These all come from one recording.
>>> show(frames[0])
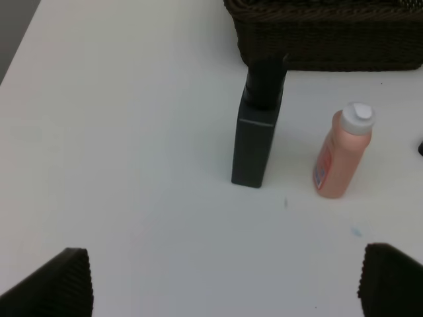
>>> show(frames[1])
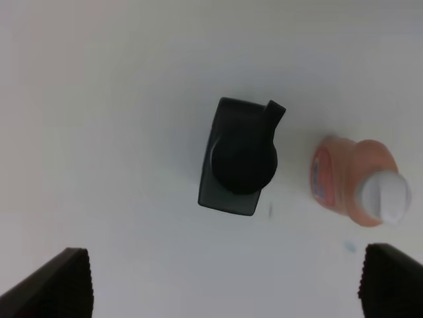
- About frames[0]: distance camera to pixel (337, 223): 41 centimetres.
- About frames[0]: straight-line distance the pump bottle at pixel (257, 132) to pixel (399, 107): 25 centimetres.
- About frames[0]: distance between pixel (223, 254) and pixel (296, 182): 12 centimetres.
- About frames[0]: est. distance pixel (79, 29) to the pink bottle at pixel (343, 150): 42 centimetres.
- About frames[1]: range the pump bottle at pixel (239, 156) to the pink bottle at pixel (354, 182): 9 centimetres.
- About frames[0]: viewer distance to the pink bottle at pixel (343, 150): 37 centimetres.
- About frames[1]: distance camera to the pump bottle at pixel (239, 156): 20 centimetres.
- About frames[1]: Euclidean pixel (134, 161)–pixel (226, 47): 12 centimetres.
